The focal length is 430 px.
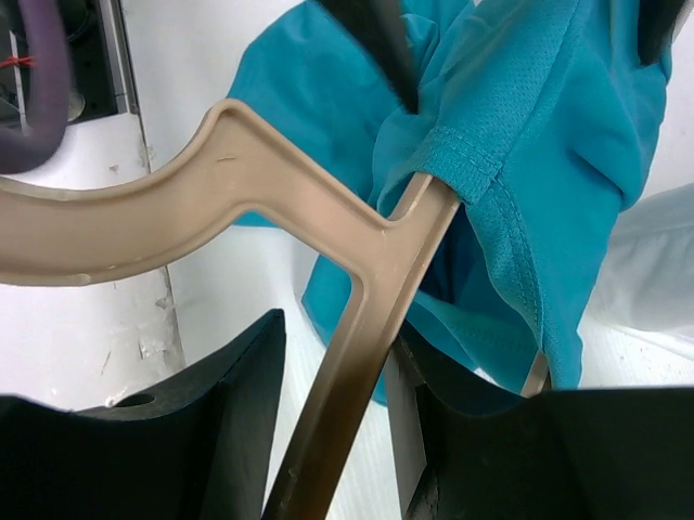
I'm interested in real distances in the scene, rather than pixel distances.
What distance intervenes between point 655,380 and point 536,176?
0.942ft

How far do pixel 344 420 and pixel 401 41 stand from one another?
0.401ft

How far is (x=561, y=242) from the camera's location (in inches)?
6.15

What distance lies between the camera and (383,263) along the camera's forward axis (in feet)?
0.362

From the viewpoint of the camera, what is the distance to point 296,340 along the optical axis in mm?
327

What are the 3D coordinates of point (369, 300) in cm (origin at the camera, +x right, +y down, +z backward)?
(0.5, 0.9, -10.8)

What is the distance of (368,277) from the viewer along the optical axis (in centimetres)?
10.8

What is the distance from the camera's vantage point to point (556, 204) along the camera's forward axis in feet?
0.502

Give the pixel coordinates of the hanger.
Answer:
(364, 303)

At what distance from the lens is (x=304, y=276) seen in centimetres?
33.7

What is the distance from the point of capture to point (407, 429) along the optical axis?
0.085 metres

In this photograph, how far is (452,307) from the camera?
0.180 meters

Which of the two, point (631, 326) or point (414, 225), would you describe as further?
point (631, 326)

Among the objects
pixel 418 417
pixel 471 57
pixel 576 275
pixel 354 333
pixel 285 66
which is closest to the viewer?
pixel 418 417

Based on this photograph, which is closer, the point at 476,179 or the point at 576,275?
the point at 476,179

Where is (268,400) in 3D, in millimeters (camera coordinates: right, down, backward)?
(-21, 36, -114)

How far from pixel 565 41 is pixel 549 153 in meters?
0.035

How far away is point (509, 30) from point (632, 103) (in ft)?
0.242
